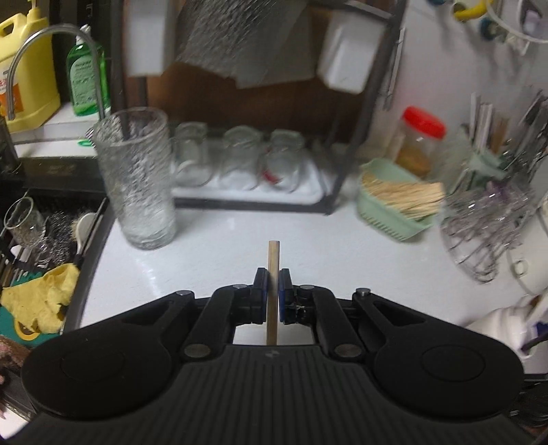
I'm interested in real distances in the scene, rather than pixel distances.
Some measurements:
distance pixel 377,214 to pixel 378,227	34 millimetres.
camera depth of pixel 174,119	347 millimetres.
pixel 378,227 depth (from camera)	385 millimetres.
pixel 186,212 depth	352 millimetres.
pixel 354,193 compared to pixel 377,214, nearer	Pixel 377,214.
